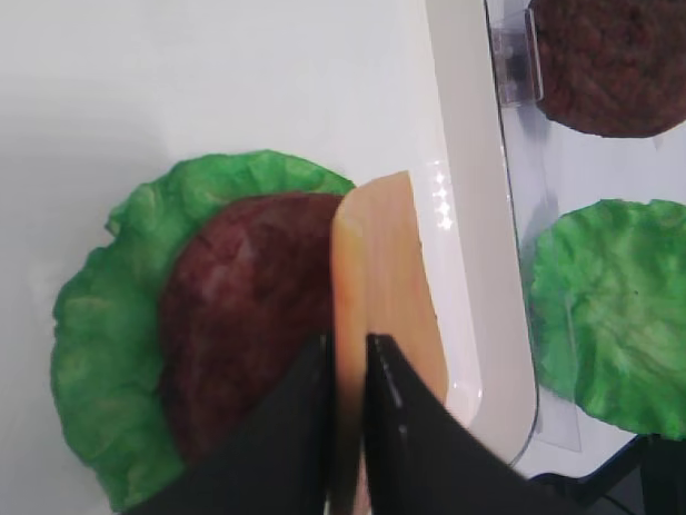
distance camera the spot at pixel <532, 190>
Roughly 11.6 inches from the viewpoint.

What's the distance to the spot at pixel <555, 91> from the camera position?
10.3 inches.

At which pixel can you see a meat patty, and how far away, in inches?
<239, 310>, 5.5 inches

